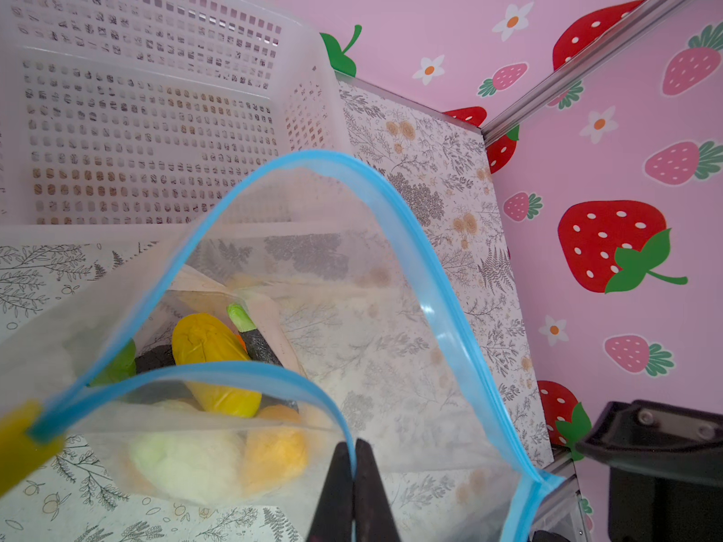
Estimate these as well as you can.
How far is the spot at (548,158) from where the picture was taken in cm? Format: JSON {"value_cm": 70.8}
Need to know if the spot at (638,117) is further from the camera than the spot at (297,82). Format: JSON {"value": true}
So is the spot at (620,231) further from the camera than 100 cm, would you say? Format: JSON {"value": false}
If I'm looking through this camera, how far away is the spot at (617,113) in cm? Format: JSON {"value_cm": 60.6}
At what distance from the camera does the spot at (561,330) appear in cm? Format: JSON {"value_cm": 67.0}
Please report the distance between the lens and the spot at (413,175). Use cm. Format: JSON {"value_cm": 59.5}
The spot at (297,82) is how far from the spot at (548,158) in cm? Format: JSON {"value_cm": 58.6}
